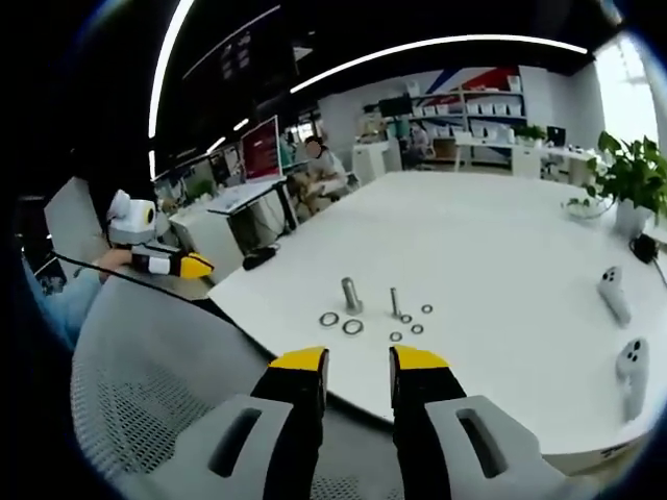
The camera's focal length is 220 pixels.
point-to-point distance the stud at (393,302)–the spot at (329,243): 34 cm
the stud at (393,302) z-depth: 33 cm
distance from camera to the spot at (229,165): 391 cm
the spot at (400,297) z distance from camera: 38 cm
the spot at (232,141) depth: 405 cm
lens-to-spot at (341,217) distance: 79 cm
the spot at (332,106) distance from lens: 449 cm
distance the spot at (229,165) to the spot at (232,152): 28 cm
